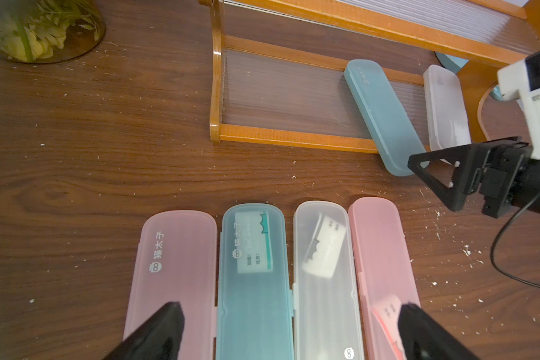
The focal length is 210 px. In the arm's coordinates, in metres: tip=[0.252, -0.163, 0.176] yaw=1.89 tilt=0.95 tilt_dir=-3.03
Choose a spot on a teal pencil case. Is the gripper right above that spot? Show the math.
Teal pencil case: pixel (254, 292)
Going straight down, the gripper lands at: (258, 302)
Error right in the image ~ -0.004 m
Error up in the image ~ 0.009 m
Image right, in the arm's axes = (cos(yaw), sin(yaw)) = (cos(1.89), sin(1.89)) = (-0.314, 0.949)
Image up, in the arm's axes = (-sin(yaw), cos(yaw)) = (-0.949, -0.314)
Move = error right * image right + error up * image up = -0.004 * (-0.314, 0.949) + 0.009 * (-0.949, -0.314) = (-0.007, -0.007) m
Target = tip + move = (0.252, -0.163) + (-0.007, -0.007) = (0.245, -0.170) m
Distance to move = sqrt((-0.007)**2 + (-0.007)**2) = 0.010 m
Lined up (within 0.02 m)? 0.010 < 0.02, so yes
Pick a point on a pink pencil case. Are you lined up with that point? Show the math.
Pink pencil case: pixel (383, 266)
Going straight down, the gripper lands at: (258, 302)
Error right in the image ~ 0.155 m
Error up in the image ~ 0.037 m
Image right, in the arm's axes = (cos(yaw), sin(yaw)) = (cos(1.89), sin(1.89)) = (-0.314, 0.949)
Image up, in the arm's axes = (-sin(yaw), cos(yaw)) = (-0.949, -0.314)
Move = error right * image right + error up * image up = 0.155 * (-0.314, 0.949) + 0.037 * (-0.949, -0.314) = (-0.084, 0.135) m
Target = tip + move = (0.252, -0.163) + (-0.084, 0.135) = (0.168, -0.028) m
Distance to move = sqrt((-0.084)**2 + 0.135**2) = 0.159 m
Lined up (within 0.02 m)? 0.159 >= 0.02, so no
